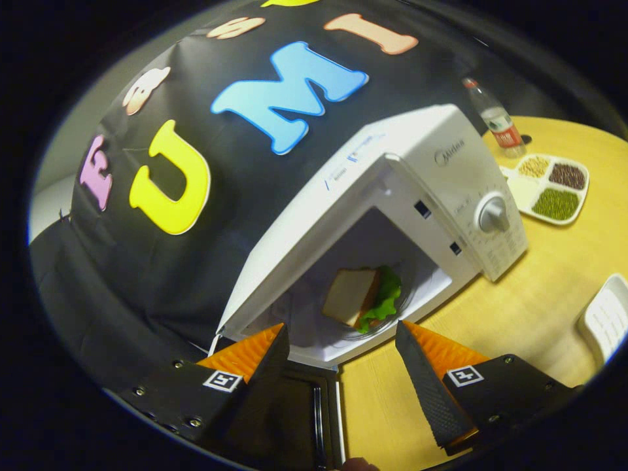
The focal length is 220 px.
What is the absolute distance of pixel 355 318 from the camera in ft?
0.907

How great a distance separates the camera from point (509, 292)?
178 millimetres

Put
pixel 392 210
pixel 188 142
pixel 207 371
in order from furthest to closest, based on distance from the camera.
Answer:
pixel 188 142
pixel 392 210
pixel 207 371

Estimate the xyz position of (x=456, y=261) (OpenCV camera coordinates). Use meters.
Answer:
(0.168, 0.035, 0.205)

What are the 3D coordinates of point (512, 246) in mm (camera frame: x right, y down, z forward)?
(237, 13, 166)

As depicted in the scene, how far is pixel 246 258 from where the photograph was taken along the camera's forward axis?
1.835 ft

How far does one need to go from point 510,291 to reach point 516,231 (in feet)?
0.327

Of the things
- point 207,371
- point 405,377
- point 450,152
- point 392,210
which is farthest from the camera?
point 405,377

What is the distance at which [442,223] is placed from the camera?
0.560 ft

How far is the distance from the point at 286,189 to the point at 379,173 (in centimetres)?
37.9

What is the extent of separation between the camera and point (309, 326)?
0.370 m

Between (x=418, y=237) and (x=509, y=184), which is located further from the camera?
(x=509, y=184)

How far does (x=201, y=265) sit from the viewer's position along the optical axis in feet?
1.841

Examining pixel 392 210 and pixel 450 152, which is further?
pixel 392 210

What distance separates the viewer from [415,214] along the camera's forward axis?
16.9 cm

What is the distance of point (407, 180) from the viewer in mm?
147

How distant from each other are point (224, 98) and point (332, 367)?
2.447 ft

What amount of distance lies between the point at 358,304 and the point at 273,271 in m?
0.166

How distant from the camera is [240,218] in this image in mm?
519

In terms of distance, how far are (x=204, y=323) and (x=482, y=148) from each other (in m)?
0.868

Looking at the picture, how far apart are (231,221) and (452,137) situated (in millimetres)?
518

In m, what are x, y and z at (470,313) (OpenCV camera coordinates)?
(0.217, 0.126, 0.214)

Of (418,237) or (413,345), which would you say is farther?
(418,237)
